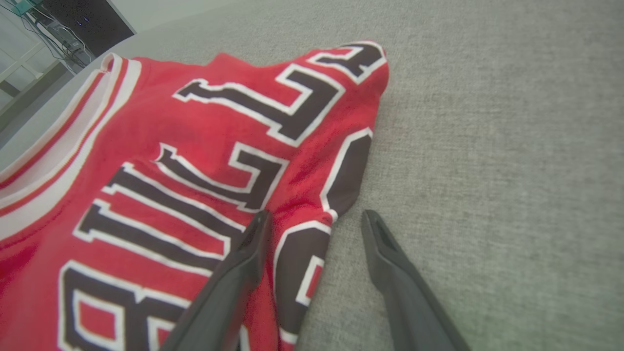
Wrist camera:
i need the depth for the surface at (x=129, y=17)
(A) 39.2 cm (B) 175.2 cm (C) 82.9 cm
C
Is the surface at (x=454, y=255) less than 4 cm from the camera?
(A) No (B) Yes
A
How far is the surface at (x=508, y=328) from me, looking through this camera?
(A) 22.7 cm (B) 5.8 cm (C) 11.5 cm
B
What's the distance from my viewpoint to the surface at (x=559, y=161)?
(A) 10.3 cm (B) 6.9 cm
B
